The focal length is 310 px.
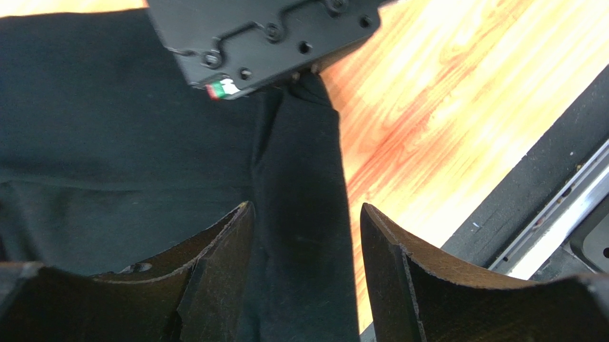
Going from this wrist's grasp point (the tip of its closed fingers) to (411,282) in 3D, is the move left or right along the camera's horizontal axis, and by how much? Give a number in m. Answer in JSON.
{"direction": "right", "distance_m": 0.026}

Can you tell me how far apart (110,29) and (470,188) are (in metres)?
0.260

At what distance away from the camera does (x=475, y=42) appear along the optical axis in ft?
0.628

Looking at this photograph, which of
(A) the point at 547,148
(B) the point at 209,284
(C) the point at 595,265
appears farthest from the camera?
(A) the point at 547,148

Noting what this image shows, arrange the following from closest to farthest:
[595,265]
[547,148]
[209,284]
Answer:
[209,284], [595,265], [547,148]

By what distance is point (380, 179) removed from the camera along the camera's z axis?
19.4 centimetres

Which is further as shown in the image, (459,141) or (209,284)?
(459,141)

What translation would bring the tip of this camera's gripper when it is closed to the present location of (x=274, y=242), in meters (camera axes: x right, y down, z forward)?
(-0.020, 0.022, 0.037)

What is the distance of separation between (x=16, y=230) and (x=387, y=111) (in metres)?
0.252

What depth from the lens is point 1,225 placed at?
20.0 cm

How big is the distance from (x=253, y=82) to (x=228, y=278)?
0.064 metres

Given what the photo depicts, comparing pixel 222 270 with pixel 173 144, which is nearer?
pixel 222 270

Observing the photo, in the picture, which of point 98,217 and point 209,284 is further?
point 98,217

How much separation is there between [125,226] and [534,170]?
263 mm

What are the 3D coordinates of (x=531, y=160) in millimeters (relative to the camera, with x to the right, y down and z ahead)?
(141, -8, 194)

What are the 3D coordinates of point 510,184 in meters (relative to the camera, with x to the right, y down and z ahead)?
(0.128, 0.007, 0.194)

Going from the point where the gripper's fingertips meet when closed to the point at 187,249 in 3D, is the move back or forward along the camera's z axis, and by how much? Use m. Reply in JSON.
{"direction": "back", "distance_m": 0.059}

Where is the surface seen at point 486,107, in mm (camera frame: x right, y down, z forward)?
(110, -41, 189)

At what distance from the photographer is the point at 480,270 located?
7.8 cm

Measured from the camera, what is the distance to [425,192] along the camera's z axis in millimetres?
191

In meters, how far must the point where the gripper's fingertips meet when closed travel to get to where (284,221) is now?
0.040

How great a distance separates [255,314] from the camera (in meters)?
0.193

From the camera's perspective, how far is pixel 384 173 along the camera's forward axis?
0.194 m

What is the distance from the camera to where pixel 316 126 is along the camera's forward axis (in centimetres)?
18.7

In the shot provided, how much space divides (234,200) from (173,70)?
0.096 m

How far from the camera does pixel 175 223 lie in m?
0.193
